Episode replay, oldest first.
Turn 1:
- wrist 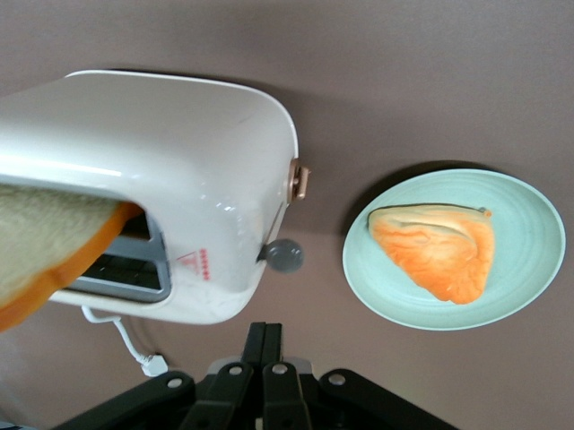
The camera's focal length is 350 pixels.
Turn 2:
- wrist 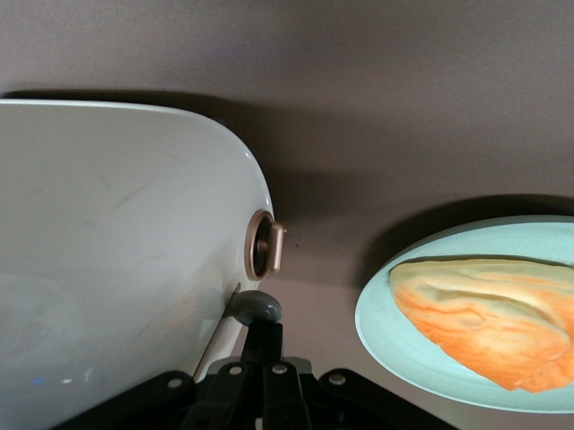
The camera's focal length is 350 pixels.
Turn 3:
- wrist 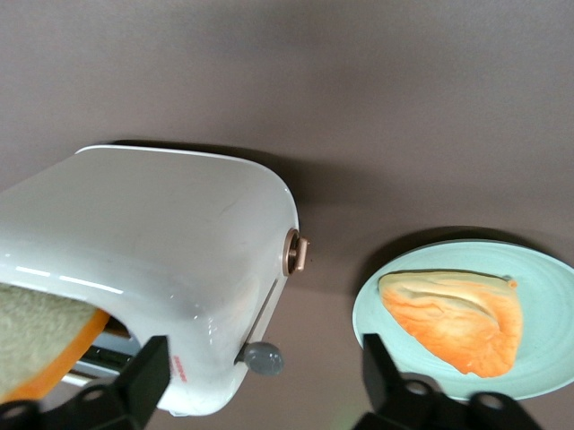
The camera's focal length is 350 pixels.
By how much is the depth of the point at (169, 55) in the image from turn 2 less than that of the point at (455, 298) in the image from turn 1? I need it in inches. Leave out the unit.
6.3
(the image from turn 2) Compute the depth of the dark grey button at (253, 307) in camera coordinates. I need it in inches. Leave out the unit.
6.0
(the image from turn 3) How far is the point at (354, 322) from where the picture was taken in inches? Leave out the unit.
13.0
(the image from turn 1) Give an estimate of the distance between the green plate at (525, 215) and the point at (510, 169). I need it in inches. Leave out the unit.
1.9
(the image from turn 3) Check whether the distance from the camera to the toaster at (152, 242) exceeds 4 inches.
Yes
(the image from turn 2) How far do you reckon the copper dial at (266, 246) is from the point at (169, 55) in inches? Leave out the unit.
4.5
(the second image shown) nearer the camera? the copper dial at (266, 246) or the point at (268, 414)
point at (268, 414)
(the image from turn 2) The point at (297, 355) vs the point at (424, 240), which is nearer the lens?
point at (424, 240)
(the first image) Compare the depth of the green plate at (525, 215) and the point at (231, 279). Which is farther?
green plate at (525, 215)
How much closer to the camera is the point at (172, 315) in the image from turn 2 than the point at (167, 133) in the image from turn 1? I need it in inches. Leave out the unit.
2.8
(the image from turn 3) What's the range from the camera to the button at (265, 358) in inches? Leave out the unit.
7.7
